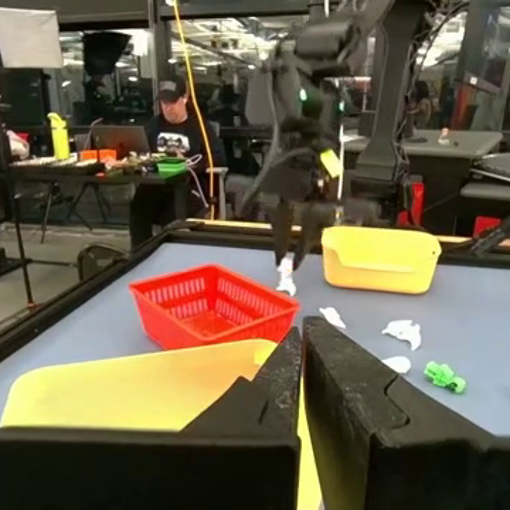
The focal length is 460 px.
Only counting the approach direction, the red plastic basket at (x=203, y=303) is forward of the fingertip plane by 394 mm.
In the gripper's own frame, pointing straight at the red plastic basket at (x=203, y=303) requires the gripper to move down.
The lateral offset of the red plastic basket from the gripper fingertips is 62 mm to the left.
